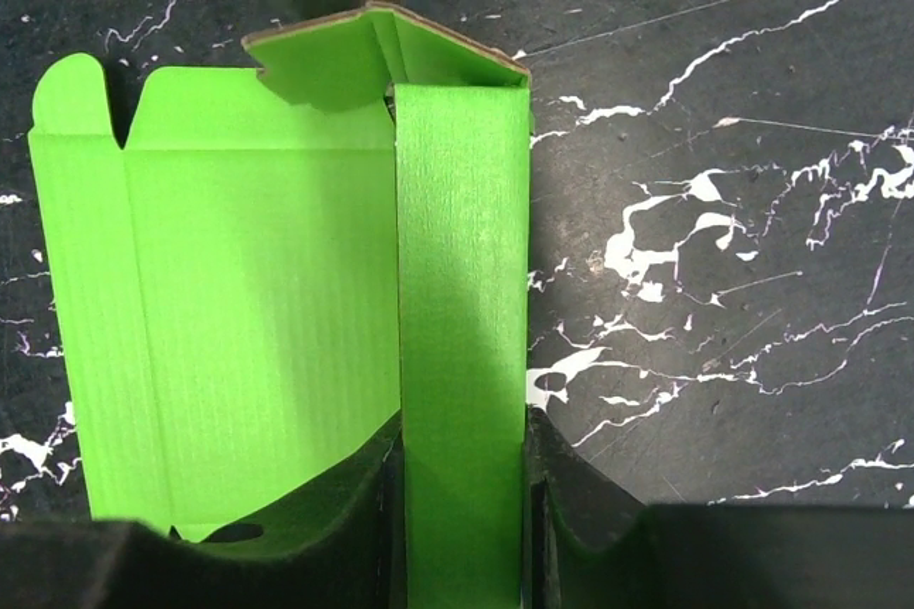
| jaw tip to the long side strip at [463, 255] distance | 5.5 cm |
